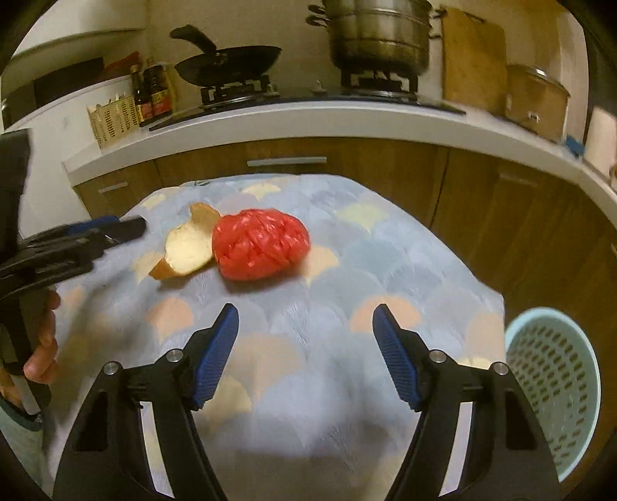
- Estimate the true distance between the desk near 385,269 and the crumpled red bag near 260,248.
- 0.115 m or so.
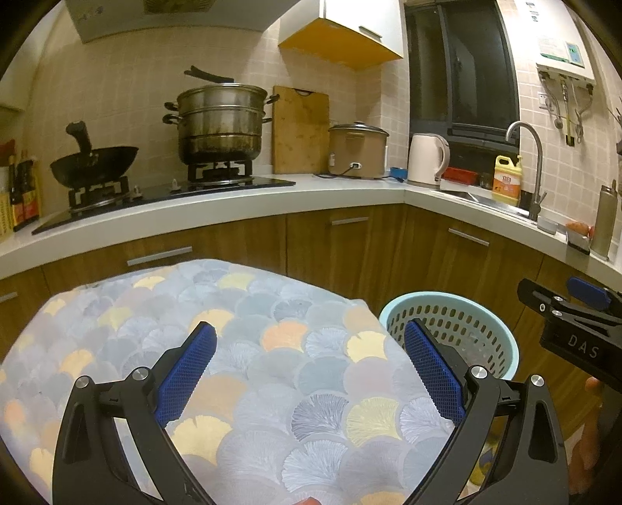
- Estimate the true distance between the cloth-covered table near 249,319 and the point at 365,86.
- 1.383 m or so.
